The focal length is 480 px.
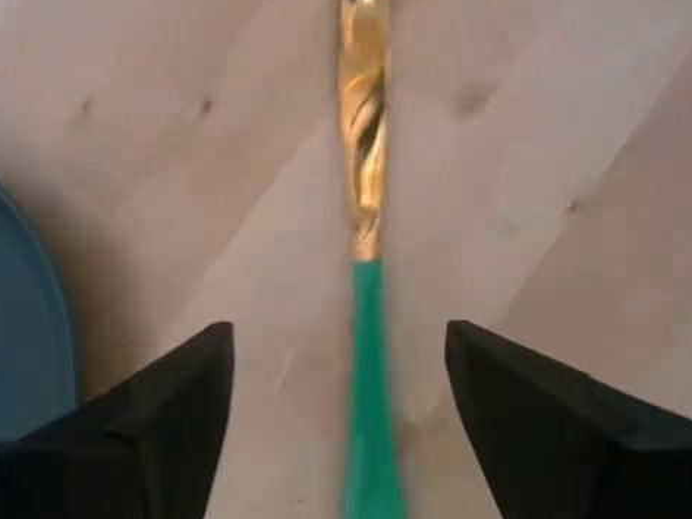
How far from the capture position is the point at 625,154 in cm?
17.1

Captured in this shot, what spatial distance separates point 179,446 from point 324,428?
10.6 centimetres

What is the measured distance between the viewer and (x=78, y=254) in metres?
0.177

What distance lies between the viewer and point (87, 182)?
179 mm

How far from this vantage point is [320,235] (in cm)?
17.3

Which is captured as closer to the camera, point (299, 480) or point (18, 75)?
point (299, 480)

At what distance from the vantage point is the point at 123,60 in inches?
7.23

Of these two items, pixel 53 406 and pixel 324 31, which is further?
pixel 324 31

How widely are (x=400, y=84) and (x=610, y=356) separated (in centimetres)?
11.9

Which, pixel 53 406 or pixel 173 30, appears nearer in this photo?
pixel 53 406

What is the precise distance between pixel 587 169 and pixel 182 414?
158 millimetres

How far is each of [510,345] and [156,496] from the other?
0.226 feet

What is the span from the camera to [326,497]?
0.538 feet

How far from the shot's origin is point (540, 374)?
0.082 metres

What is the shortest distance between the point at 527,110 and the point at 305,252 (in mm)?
93

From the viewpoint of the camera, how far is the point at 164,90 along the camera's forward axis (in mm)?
182

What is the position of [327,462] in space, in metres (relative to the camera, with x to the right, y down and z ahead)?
(-0.007, 0.071, 0.165)

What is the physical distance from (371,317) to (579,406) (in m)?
0.102

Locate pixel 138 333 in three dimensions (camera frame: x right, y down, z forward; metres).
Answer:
(-0.079, 0.028, 0.173)

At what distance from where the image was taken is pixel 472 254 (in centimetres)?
17.0

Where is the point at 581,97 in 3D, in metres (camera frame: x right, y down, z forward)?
(0.082, -0.057, 0.174)
